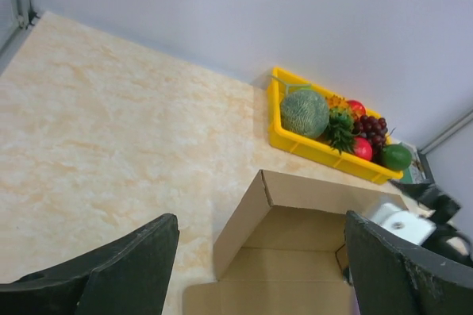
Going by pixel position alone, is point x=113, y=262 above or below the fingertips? below
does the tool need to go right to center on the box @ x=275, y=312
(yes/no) yes
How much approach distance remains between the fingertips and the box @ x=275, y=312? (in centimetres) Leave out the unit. 7
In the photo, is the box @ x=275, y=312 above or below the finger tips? below
